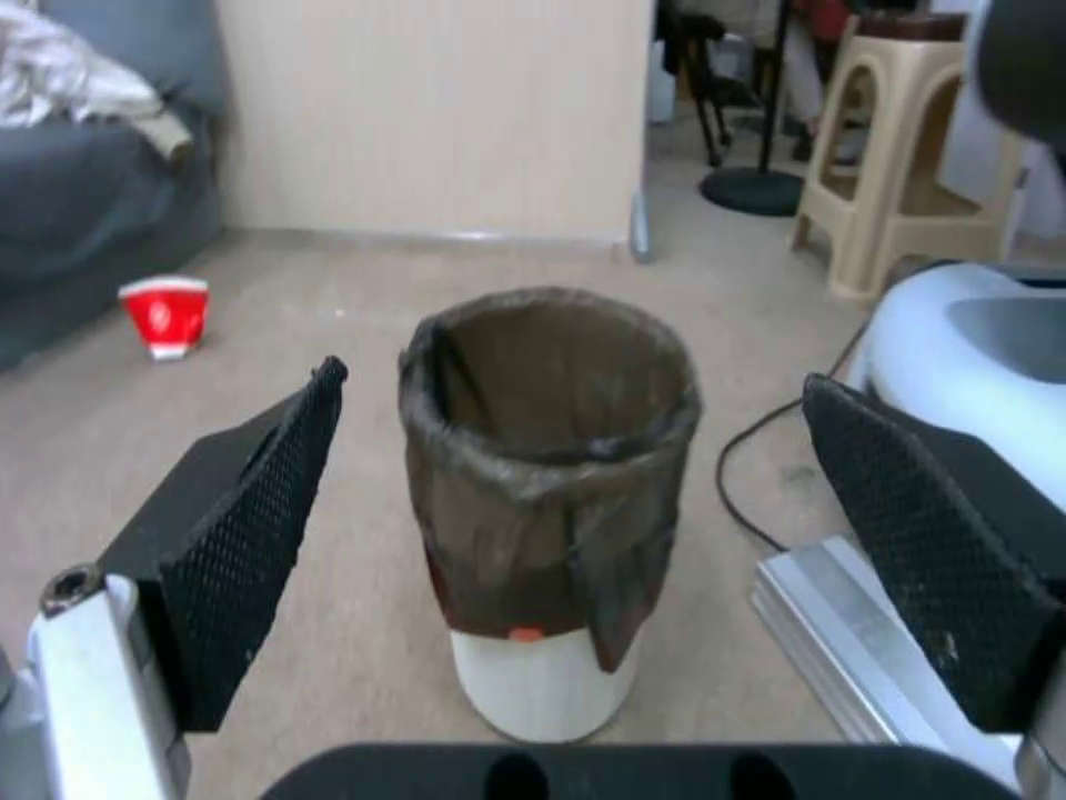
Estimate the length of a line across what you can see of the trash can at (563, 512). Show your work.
Real span ≈ 20.3 cm
Endpoints: (421, 530), (678, 499)
Apparent span = √((678 - 421)² + (530 - 499)²) = 259 px
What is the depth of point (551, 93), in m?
1.374
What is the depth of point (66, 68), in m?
1.119
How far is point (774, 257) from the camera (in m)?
1.432
